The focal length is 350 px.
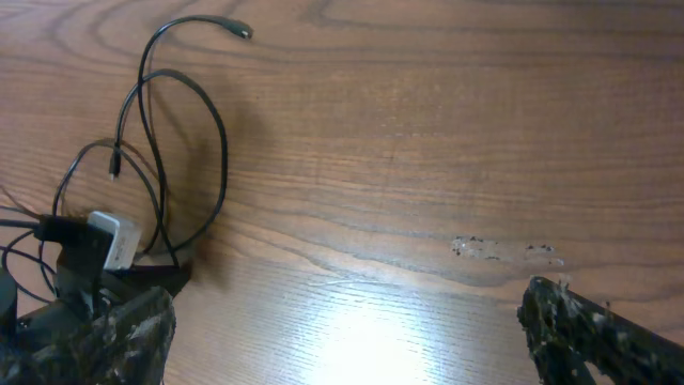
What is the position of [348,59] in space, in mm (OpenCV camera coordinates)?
(9, -121, 320)

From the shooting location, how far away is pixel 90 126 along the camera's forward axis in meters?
0.444

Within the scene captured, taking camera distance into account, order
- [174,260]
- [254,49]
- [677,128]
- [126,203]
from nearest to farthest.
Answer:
1. [677,128]
2. [254,49]
3. [174,260]
4. [126,203]

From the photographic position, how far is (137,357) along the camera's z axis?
0.267 ft

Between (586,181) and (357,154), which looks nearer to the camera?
(586,181)

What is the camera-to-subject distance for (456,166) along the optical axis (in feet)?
0.947

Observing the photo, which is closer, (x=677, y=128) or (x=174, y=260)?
(x=677, y=128)

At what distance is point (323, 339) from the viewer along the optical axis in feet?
1.097

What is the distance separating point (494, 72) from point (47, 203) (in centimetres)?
57.7

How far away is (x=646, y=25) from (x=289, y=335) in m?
0.388

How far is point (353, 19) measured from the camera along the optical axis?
31.8 centimetres

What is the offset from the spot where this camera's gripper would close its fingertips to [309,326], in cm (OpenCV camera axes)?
(-2.9, 9.8, 24.4)

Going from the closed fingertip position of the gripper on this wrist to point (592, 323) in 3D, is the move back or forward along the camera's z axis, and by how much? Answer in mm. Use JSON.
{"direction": "back", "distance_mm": 27}

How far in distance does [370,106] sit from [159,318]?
261 millimetres

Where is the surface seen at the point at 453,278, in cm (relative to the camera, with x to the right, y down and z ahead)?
(9.7, 7.4, 29.1)

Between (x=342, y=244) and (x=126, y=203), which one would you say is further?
(x=126, y=203)

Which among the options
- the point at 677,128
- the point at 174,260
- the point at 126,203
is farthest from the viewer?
the point at 126,203

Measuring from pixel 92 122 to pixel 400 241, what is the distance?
41.6cm

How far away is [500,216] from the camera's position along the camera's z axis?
0.278 meters

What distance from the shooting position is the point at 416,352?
303mm

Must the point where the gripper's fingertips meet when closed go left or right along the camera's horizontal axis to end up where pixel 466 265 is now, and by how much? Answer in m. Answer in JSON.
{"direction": "right", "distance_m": 0.106}

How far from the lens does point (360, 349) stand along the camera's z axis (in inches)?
12.65

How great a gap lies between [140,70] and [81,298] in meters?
0.262

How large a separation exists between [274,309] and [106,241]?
16.4cm

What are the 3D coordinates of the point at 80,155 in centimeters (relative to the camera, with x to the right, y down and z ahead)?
(-33.8, -4.6, 45.0)

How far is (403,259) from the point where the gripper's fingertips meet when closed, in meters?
0.220

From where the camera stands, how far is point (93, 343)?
2.64 inches
